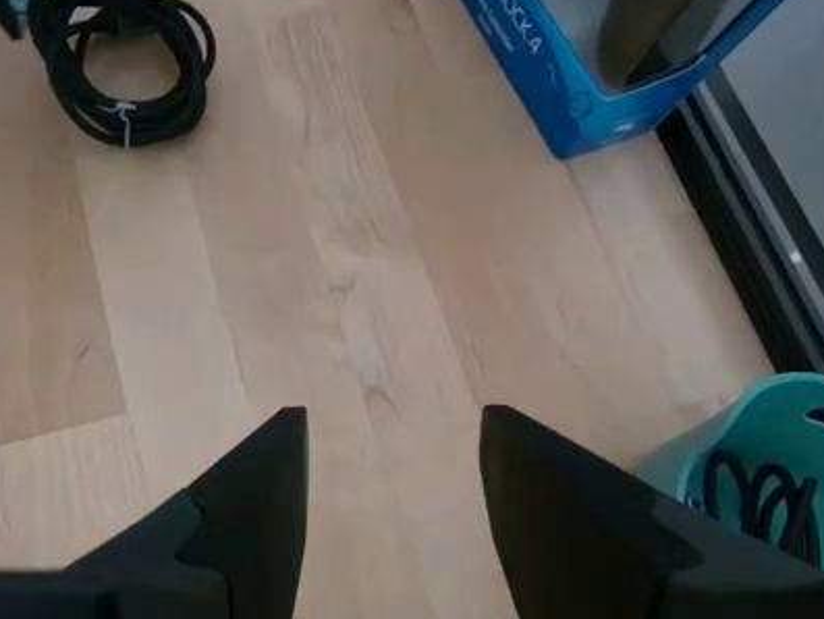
> If the goal is alignment with the blue controller box at (x=611, y=15), is the correct sideways move for the gripper right or left?
right
> Based on this camera view, which vertical direction (down or up) increases the gripper's clearance from the blue controller box at (x=611, y=15)?
down
> If the gripper travels 13 cm the way it's pointing, do its fingertips pass the point level with the blue controller box at (x=611, y=15)? Yes or no?
no
